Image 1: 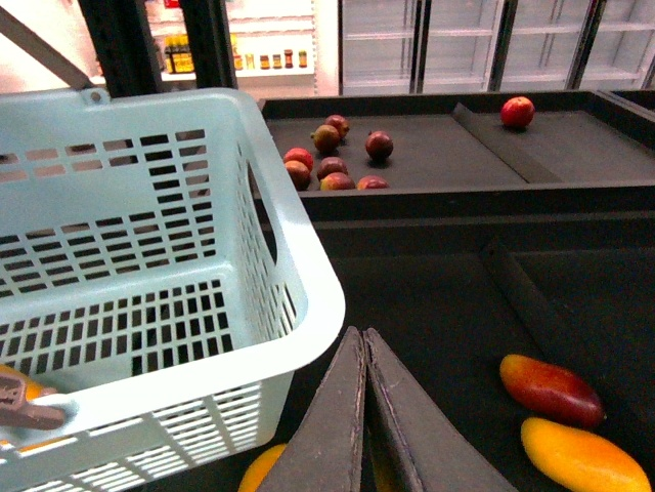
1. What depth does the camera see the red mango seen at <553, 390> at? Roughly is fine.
About 0.50 m.
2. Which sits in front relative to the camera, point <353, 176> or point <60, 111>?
Point <60, 111>.
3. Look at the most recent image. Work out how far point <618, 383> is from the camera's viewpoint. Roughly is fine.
About 0.53 m.
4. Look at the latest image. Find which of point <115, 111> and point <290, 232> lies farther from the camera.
Point <115, 111>.
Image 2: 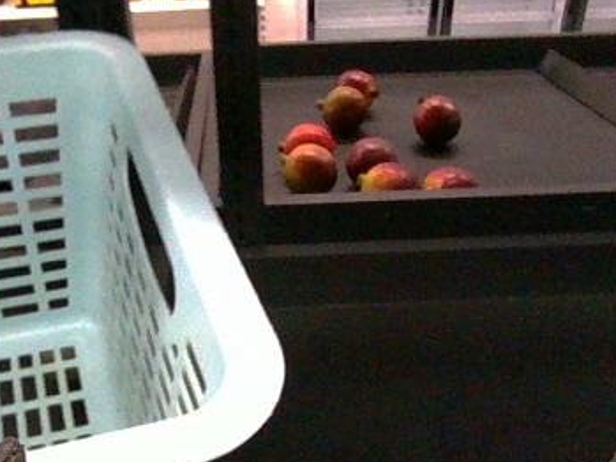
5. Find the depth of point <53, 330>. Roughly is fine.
About 0.46 m.
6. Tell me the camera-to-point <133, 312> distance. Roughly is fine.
About 0.35 m.
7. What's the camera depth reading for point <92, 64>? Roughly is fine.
About 0.39 m.
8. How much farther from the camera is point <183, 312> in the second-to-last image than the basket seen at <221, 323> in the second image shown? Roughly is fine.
0.21 m.
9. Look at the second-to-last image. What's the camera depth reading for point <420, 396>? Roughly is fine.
About 0.08 m.
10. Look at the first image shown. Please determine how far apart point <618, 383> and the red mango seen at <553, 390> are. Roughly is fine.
About 0.10 m.
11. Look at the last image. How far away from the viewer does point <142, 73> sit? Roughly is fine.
About 0.36 m.
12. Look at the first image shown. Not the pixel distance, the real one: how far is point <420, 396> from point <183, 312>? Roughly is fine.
About 0.40 m.
